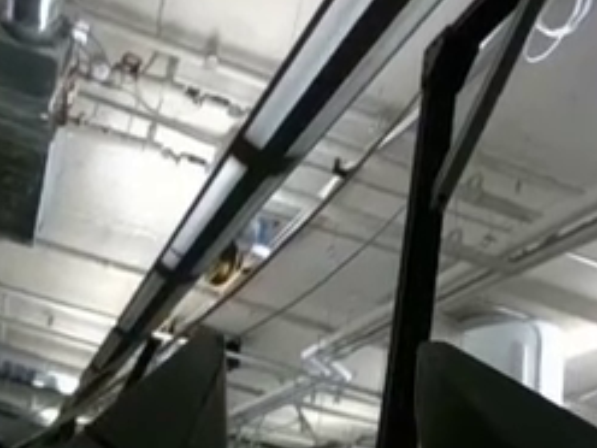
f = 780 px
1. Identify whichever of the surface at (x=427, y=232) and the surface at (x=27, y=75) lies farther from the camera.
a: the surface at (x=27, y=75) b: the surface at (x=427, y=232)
a
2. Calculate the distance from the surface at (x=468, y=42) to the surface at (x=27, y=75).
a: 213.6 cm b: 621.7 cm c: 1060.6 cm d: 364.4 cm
a
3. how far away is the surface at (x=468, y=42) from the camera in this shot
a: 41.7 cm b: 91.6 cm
b
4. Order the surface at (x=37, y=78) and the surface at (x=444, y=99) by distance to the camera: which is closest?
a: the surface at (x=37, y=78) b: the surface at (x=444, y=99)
b
